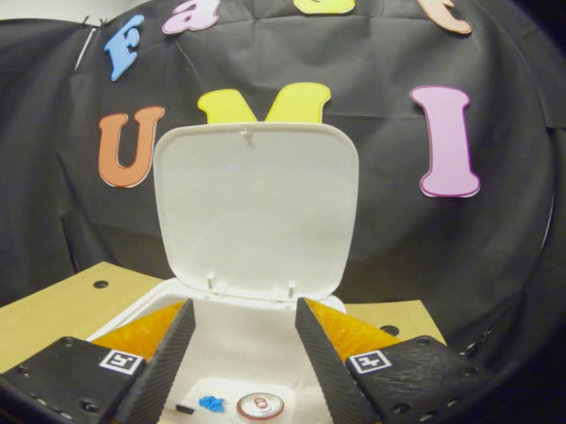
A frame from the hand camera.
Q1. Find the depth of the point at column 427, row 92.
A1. 415mm

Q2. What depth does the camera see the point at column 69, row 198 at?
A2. 671mm

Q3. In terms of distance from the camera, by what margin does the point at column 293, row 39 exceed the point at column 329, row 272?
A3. 250mm

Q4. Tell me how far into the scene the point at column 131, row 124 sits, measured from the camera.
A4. 602mm

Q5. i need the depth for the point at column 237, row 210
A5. 210mm

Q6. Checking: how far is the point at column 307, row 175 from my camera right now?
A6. 193mm

